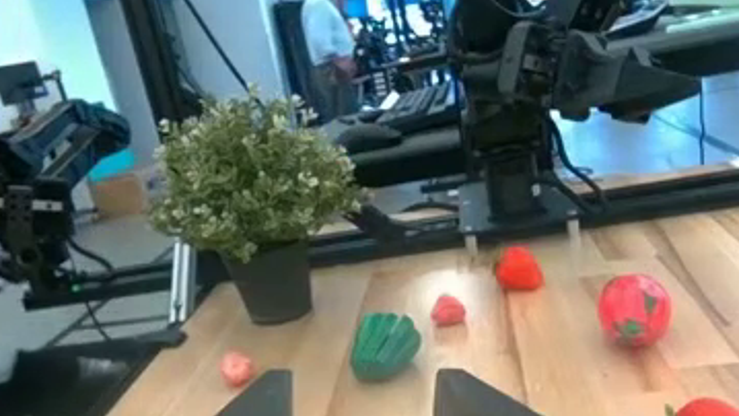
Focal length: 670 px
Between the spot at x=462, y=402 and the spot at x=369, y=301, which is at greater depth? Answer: the spot at x=369, y=301
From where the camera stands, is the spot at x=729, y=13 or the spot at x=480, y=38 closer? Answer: the spot at x=480, y=38
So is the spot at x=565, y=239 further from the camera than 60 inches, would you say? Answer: no
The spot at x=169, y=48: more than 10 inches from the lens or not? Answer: yes
